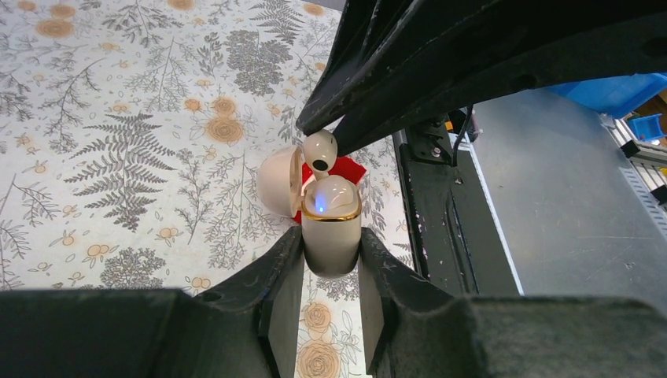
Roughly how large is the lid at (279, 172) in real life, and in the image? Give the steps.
Physical size ~ 2.3 cm
Edges: (279, 150), (279, 214)
Size in the image = 214 - 150 = 64 px
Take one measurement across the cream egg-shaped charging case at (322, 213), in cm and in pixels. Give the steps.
Physical size ~ 4.9 cm
Edges: (278, 151), (356, 260)
Size in the image = sqrt((356 - 278)**2 + (260 - 151)**2) = 134 px
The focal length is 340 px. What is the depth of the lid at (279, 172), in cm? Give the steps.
Depth = focal length * physical size / size in the image = 340 * 2.3 / 64 = 12.2 cm
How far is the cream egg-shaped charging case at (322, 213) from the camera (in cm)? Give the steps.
Depth = focal length * physical size / size in the image = 340 * 4.9 / 134 = 12.4 cm
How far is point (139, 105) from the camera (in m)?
0.408
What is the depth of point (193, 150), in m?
0.394
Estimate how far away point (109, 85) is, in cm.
41.2
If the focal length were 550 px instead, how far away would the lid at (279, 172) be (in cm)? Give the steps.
Depth = focal length * physical size / size in the image = 550 * 2.3 / 64 = 19.8 cm
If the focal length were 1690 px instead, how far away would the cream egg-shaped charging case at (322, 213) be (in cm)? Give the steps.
Depth = focal length * physical size / size in the image = 1690 * 4.9 / 134 = 61.8 cm
